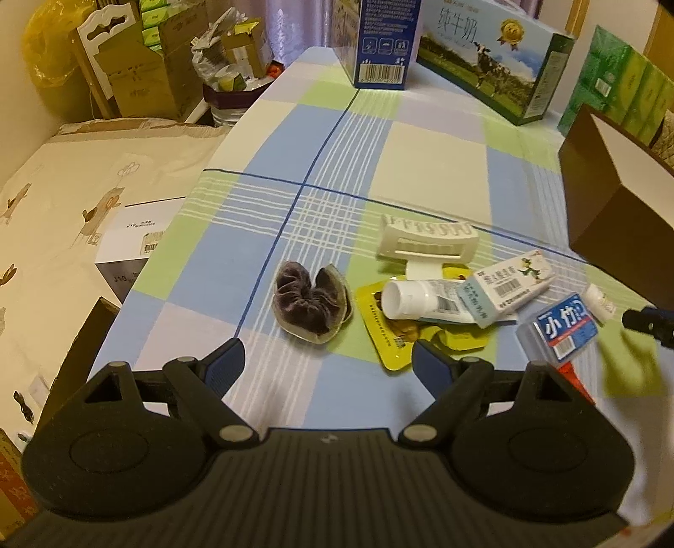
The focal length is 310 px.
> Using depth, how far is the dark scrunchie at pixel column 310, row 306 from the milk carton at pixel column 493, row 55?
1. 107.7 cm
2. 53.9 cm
2. 53.9 cm
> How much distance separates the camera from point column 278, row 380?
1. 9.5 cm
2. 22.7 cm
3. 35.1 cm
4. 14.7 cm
2. 22.7 cm
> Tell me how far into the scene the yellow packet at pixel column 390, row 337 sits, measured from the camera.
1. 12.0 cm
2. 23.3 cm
2. 23.3 cm
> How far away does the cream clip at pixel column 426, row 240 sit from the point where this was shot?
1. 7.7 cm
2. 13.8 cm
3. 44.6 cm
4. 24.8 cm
4. 24.8 cm
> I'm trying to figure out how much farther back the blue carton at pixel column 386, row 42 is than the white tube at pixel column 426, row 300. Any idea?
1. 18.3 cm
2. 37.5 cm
1. 18.3 cm
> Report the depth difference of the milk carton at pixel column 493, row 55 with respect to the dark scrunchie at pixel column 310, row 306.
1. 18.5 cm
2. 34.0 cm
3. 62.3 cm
1. 18.5 cm
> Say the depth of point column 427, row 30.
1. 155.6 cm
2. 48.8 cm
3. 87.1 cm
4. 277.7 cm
2. 48.8 cm
